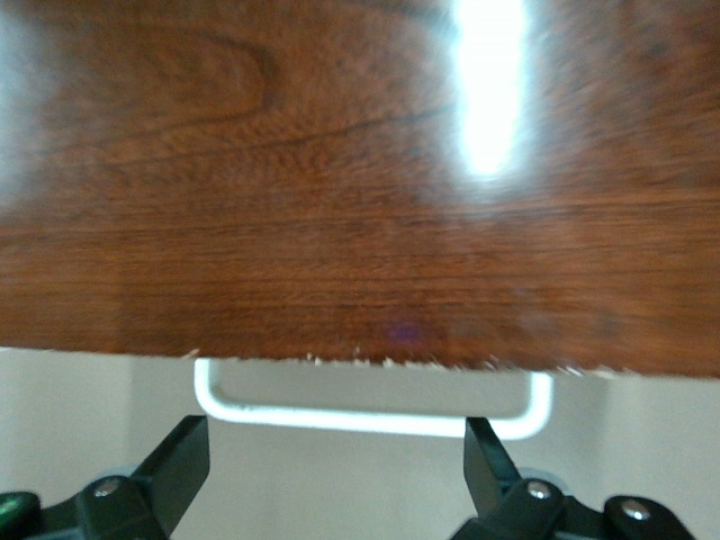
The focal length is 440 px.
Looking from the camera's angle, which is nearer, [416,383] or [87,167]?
[87,167]

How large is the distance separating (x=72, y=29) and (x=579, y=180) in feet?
0.667

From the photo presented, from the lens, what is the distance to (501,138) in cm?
14.9

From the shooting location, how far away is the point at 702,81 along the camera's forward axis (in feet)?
0.463

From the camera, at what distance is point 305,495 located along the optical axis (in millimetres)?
355

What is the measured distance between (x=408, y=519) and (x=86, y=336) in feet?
0.932

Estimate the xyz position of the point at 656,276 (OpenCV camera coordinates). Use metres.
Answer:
(0.094, 0.000, 0.139)

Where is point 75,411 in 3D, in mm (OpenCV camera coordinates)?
(-256, 121, 384)

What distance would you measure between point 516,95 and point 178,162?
125 millimetres

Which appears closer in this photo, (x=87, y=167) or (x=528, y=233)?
(x=528, y=233)

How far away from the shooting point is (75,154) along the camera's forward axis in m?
0.171

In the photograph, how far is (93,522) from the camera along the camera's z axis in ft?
0.320

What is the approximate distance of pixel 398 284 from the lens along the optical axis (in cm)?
15.0

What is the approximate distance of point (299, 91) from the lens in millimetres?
159

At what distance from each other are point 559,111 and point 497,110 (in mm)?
20

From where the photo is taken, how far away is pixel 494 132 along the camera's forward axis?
0.490ft

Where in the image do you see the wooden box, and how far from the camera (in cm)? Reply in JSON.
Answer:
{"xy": [361, 181], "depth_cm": 15.4}

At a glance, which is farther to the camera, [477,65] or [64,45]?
[64,45]
